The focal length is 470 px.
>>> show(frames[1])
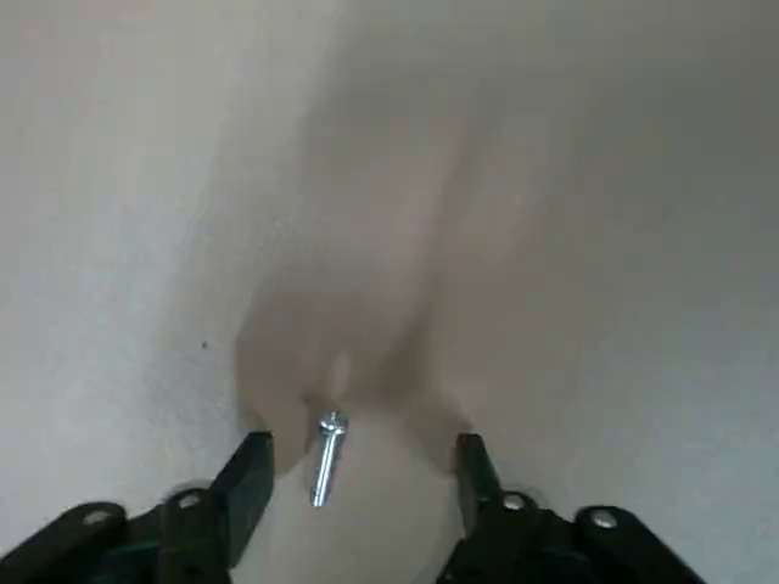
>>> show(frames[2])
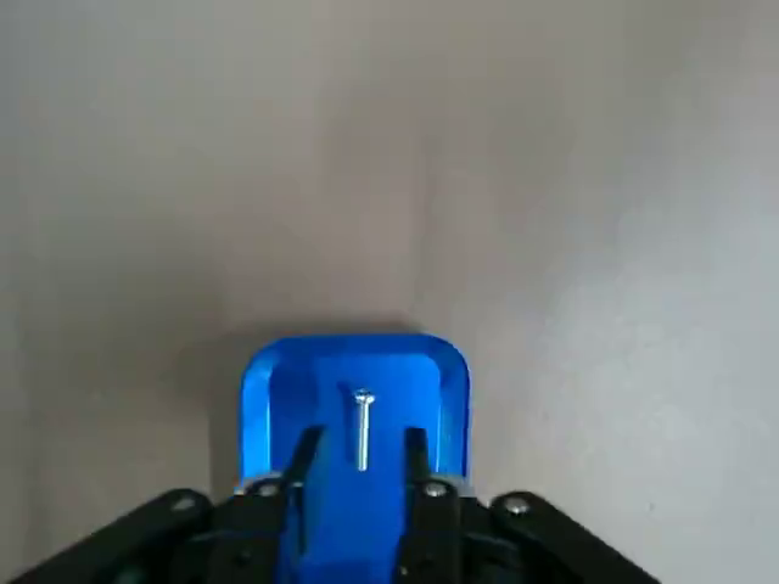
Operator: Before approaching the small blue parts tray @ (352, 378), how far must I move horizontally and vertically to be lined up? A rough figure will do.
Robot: Move 1 centimetre left and 2 centimetres up to align with the small blue parts tray @ (352, 378).
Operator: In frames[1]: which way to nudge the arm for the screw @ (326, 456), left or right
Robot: The screw @ (326, 456)? left.
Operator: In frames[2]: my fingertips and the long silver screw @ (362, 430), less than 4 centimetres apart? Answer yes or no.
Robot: Yes
